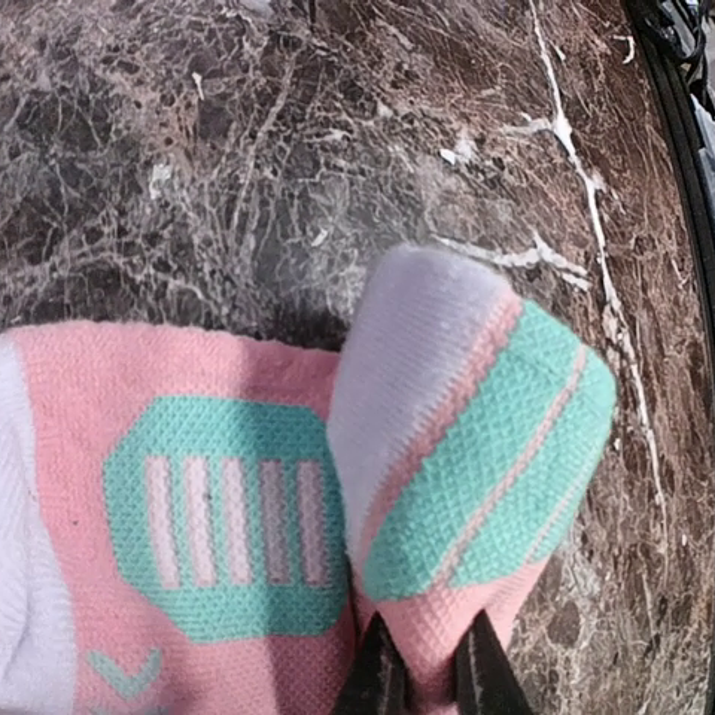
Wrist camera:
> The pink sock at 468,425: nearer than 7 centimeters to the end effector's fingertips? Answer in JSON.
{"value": true}
